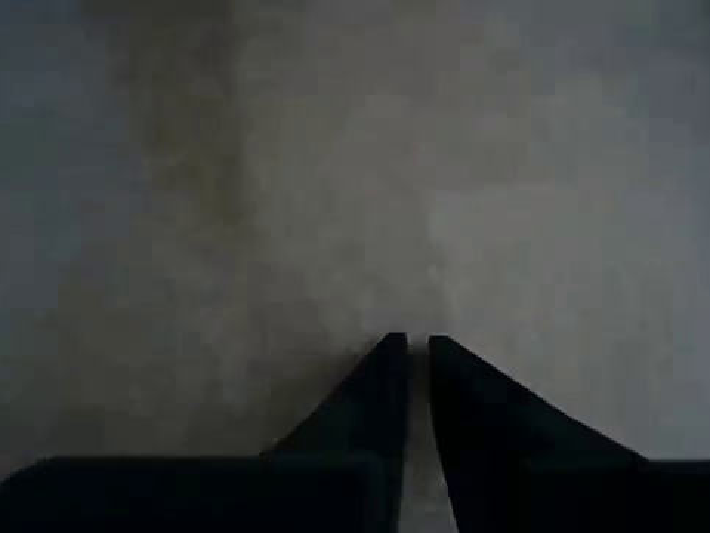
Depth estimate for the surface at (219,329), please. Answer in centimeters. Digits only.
10.3
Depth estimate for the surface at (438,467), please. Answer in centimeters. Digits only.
10.3
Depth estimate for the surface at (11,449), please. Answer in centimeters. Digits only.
9.2
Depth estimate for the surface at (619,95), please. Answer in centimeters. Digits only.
13.0
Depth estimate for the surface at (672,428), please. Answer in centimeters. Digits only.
12.3
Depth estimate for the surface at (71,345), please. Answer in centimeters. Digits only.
9.7
